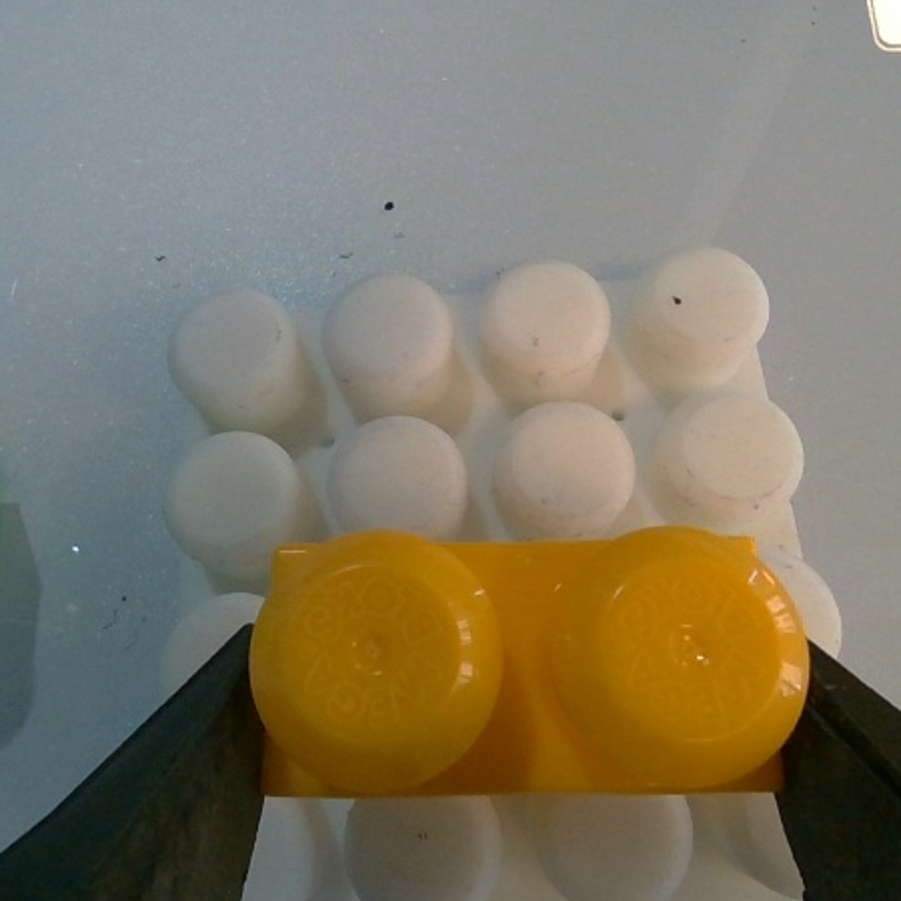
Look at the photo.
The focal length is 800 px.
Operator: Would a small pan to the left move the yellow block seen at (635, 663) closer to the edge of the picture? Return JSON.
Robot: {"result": "yes"}
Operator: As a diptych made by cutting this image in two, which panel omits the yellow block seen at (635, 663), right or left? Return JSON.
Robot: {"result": "left"}
